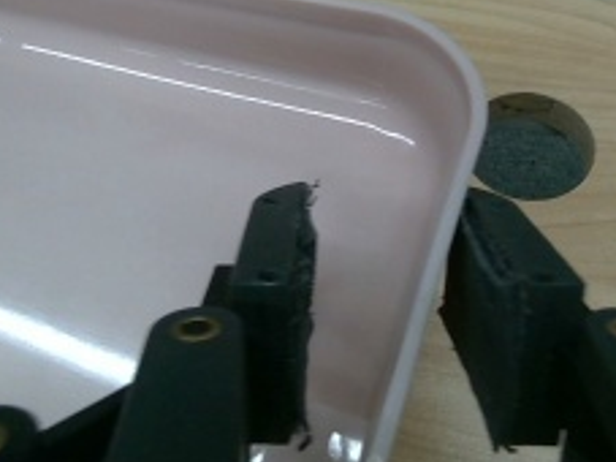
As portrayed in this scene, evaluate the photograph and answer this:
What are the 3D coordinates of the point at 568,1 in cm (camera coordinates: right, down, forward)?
(11.5, -10.2, 25.1)

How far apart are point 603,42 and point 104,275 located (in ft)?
0.707

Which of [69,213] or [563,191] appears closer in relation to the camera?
[69,213]

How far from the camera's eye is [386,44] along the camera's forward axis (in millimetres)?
134

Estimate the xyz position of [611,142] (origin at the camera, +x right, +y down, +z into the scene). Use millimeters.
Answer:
(116, -34, 218)

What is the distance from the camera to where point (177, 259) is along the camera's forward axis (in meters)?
0.153

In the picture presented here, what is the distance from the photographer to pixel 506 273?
0.254 feet

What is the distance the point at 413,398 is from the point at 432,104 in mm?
100

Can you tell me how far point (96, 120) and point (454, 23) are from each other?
0.163 metres

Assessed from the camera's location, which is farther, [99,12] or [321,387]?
[99,12]

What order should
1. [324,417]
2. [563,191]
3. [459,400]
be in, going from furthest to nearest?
[563,191] → [459,400] → [324,417]

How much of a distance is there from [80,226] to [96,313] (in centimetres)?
2.8

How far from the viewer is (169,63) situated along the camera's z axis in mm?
176

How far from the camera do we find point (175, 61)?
0.575ft

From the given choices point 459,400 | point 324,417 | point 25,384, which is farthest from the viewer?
point 459,400

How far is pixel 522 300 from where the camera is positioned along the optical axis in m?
0.074

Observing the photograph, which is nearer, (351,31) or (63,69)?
(351,31)

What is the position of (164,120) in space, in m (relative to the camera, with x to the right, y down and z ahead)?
(-0.042, -0.032, 0.171)

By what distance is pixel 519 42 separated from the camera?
0.246 meters

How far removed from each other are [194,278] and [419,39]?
7.8 cm

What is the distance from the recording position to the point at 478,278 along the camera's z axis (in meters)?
0.084

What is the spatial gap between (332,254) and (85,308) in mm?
64

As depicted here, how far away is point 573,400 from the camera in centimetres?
7.4
